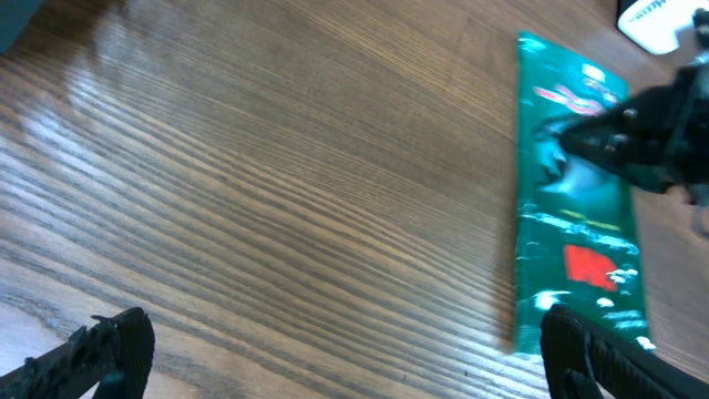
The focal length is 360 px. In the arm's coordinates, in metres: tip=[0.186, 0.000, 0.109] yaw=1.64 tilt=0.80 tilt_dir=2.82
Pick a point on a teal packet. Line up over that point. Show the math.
Teal packet: pixel (577, 249)
Going straight down, the gripper lands at: (273, 310)
Error right in the picture ≈ 0.254 m
Error up in the picture ≈ 0.048 m
Picture right, in the arm's axes = (cos(yaw), sin(yaw)) = (cos(1.64), sin(1.64)) = (-0.069, 0.998)
Picture up, in the arm's axes = (-sin(yaw), cos(yaw)) = (-0.998, -0.069)
Move = error right × picture right + error up × picture up = 0.254 × (-0.069, 0.998) + 0.048 × (-0.998, -0.069) = (-0.065, 0.250) m
Target = tip + move = (0.186, 0.000) + (-0.065, 0.250) = (0.121, 0.250) m
Distance to move = √((-0.065)² + 0.250²) = 0.258 m
Lined up before moving (within 0.02 m)? 0.258 ≥ 0.02, so no
